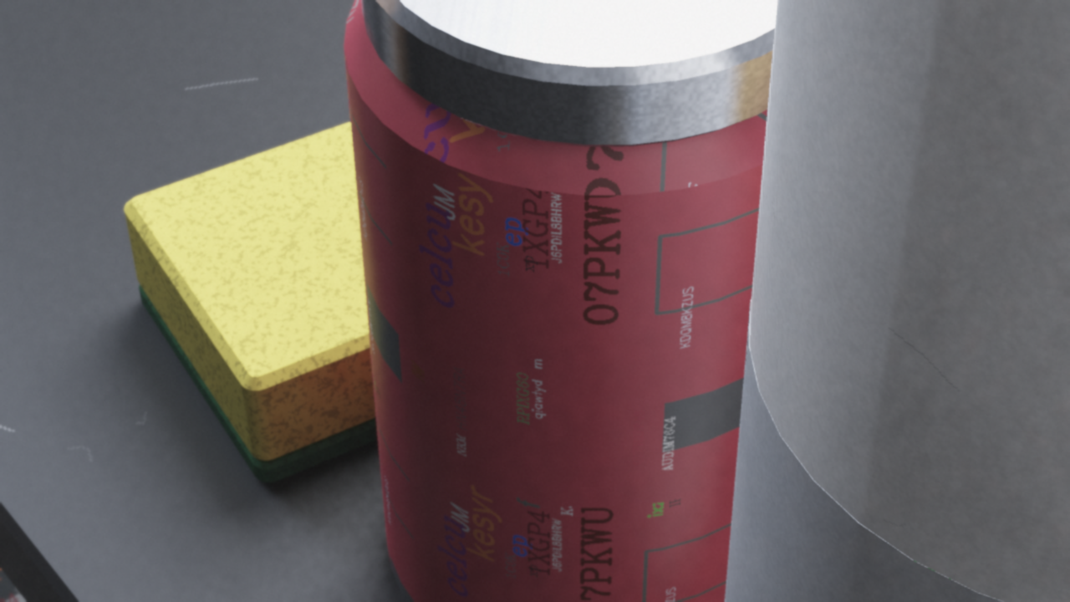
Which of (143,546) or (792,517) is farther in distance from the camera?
(143,546)

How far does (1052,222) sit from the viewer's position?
184mm

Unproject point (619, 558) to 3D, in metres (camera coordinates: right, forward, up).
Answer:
(0.015, 0.366, -0.046)

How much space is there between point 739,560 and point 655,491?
9.0cm

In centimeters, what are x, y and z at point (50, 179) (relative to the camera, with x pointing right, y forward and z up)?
(-12.3, 52.0, 3.1)

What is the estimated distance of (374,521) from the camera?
0.434 metres

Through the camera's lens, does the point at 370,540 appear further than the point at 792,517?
Yes

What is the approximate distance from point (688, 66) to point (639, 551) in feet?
0.337

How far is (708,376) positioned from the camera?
34.0 cm

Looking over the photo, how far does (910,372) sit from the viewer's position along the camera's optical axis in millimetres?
207

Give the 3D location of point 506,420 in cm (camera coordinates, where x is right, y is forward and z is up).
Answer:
(-0.5, 34.7, -2.0)

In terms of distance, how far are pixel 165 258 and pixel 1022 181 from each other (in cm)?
29.5

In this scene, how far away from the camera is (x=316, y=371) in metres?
0.427

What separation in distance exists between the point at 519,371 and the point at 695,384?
0.097 feet

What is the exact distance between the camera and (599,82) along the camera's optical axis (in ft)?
0.983

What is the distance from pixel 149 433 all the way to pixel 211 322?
0.035 meters

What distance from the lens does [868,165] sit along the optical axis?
7.81 inches

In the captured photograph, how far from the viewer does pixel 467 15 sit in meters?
0.310

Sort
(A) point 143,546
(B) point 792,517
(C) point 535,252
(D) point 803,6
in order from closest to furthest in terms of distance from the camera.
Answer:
(D) point 803,6 < (B) point 792,517 < (C) point 535,252 < (A) point 143,546

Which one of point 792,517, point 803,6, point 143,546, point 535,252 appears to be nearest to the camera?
point 803,6

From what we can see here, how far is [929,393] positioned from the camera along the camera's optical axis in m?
0.207

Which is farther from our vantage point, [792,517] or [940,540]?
[792,517]

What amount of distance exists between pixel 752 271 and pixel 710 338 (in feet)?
0.045
